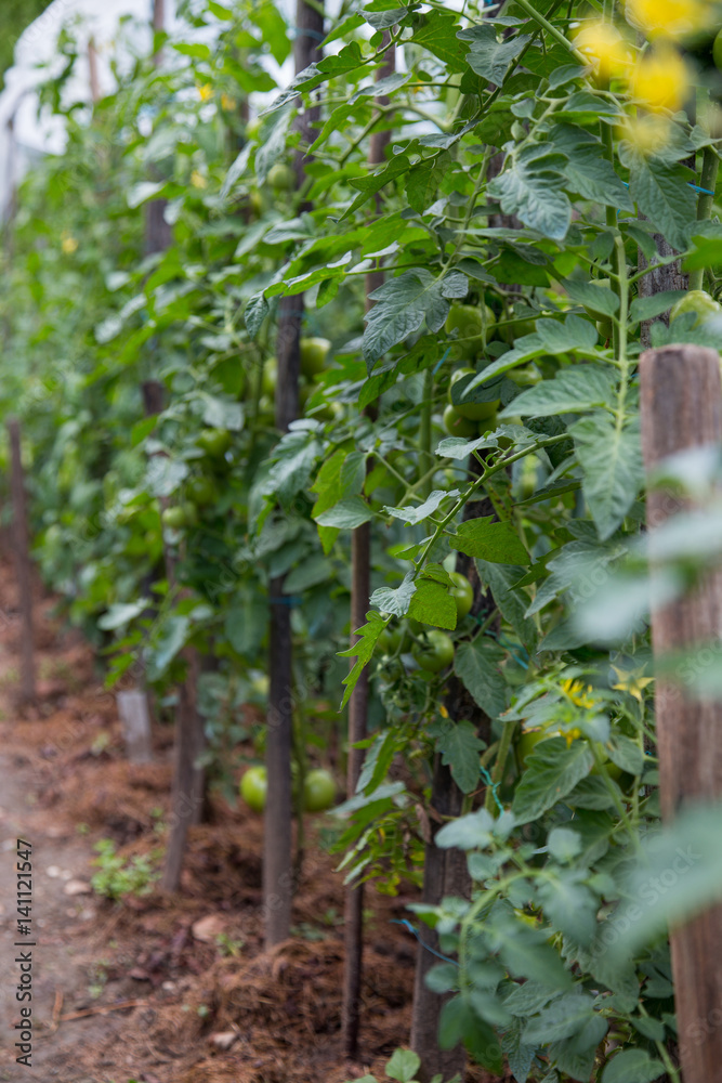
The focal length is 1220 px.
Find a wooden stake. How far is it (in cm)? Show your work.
Position in the image: (364, 676)
Edges: (349, 1055), (386, 31)
Size in the image = √((386 − 349)² + (1055 − 31)²) = 1025 px
Actual size ≈ 154.7 cm
Depth = focal length × actual size ÷ size in the image = 1220 × 154.7 ÷ 1025 = 184.1 cm
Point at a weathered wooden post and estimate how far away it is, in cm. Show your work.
Position in the image: (23, 566)
Edges: (14, 417), (29, 701)
Size in the image = √((29 − 14)² + (701 − 417)²) = 284 px
Actual size ≈ 87.4 cm
Depth = focal length × actual size ÷ size in the image = 1220 × 87.4 ÷ 284 = 375.5 cm
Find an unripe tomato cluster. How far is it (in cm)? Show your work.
Position in the image: (468, 350)
Edges: (462, 438), (486, 303)
Size in the image = √((486 − 462)² + (438 − 303)²) = 137 px
Actual size ≈ 17.4 cm
Depth = focal length × actual size ÷ size in the image = 1220 × 17.4 ÷ 137 = 154.9 cm
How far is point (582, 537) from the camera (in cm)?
119.6
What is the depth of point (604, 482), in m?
1.058
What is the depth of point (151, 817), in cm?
285.0
